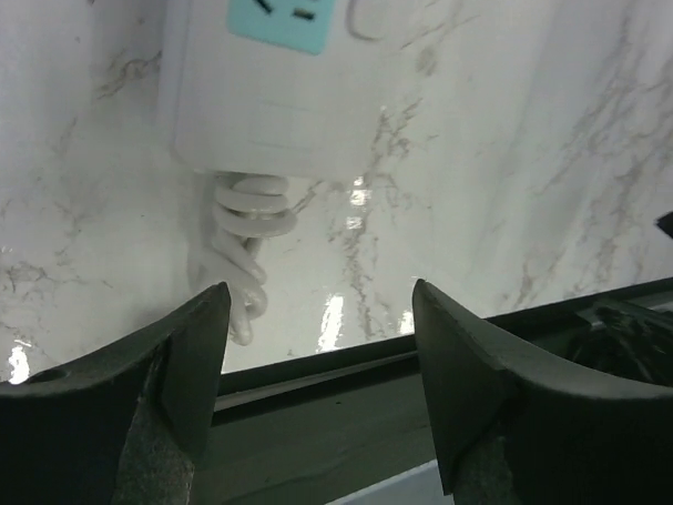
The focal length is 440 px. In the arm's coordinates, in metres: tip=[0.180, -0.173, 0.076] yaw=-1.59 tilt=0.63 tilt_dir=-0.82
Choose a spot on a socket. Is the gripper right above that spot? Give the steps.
Socket: pixel (277, 8)
Spot straight below the gripper: (273, 245)
Offset right in the image ≈ 0.001 m
Offset up in the image ≈ 0.088 m
Image right, in the arm's axes = (cos(yaw), sin(yaw)) = (cos(-1.59), sin(-1.59)) = (-0.019, -1.000)
Image up, in the arm's axes = (-sin(yaw), cos(yaw)) = (1.000, -0.019)
Move = offset right * image right + offset up * image up = 0.001 * (-0.019, -1.000) + 0.088 * (1.000, -0.019) = (0.088, -0.003) m
Target = tip + move = (0.180, -0.173) + (0.088, -0.003) = (0.268, -0.176) m
Length of the move = sqrt(0.088^2 + (-0.003)^2) = 0.088 m
Lined up (within 0.02 m)? 0.088 >= 0.02, so no
